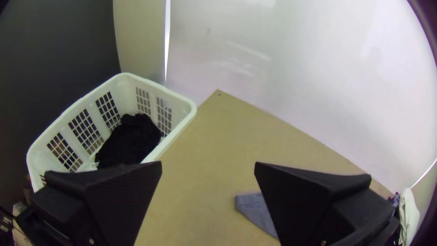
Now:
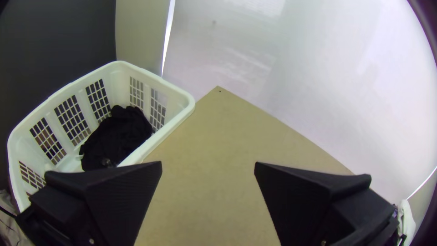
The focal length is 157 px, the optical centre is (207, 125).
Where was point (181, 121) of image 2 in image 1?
[186, 126]
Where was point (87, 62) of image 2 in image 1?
[92, 74]
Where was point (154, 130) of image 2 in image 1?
[162, 135]
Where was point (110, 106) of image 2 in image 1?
[120, 115]
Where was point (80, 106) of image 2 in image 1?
[92, 118]
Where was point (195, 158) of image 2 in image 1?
[199, 158]
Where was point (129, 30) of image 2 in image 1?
[130, 40]
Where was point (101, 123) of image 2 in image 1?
[113, 131]
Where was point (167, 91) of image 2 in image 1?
[171, 99]
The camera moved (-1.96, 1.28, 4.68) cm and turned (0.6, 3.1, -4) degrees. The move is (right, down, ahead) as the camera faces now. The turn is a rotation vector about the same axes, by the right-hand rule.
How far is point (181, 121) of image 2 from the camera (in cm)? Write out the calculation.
Match in image 1: (186, 126)
Lens distortion: small
Corrected for the turn = (186, 126) rotated by (-0.6, -3.1, 4) degrees = (177, 126)
Shift in y = 126 - 121 = 5 px, too small to triangulate
Depth by eye: about 37.5 cm
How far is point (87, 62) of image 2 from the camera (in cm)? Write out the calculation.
Match in image 1: (92, 74)
Lens distortion: too large to triangulate
Depth by eye: about 80.9 cm
